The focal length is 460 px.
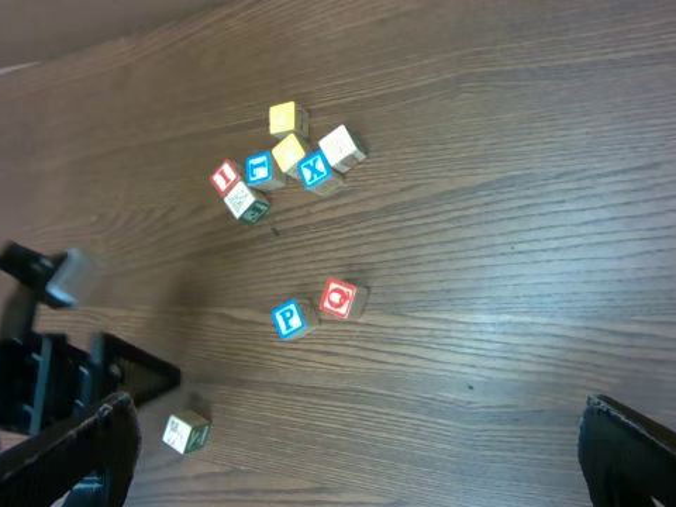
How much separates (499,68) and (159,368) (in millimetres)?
389

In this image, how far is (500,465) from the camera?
14.22 inches

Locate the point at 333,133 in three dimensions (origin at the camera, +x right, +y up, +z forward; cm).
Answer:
(-0.4, 11.4, 43.4)

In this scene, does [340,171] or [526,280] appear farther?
[340,171]

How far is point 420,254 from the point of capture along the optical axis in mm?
413

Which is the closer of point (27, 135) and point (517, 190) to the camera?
point (517, 190)

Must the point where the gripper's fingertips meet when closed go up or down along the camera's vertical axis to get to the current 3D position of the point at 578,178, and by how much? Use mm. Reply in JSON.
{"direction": "up", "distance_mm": 96}

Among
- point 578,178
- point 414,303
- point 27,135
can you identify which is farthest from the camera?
point 27,135

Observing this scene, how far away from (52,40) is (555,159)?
725 millimetres

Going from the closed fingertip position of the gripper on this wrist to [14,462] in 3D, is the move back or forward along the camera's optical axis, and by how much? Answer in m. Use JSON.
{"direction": "back", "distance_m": 0.029}

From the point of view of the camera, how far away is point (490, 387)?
37.1 centimetres

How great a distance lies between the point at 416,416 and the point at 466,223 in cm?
17.5

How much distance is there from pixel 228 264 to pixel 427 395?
0.254m

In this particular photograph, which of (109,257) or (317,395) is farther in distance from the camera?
(109,257)

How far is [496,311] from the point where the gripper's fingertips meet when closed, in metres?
0.311

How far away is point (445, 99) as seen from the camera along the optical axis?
420 millimetres

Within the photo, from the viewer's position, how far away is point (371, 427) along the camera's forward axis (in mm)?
414

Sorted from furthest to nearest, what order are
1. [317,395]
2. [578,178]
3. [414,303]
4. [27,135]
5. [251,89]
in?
[27,135], [251,89], [317,395], [414,303], [578,178]

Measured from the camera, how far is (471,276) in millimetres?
390

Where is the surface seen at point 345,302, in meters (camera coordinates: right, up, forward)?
(0.007, -0.043, 0.407)

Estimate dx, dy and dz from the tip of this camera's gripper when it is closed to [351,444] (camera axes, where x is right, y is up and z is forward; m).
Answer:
(0.009, -0.141, 0.325)

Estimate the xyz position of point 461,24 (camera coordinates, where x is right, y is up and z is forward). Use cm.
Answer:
(11.6, 21.5, 42.2)

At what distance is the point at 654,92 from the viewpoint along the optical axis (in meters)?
0.344

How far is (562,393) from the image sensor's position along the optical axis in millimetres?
347

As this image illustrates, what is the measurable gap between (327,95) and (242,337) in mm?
270

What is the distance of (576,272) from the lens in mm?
353

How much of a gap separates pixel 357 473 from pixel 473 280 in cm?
20.4
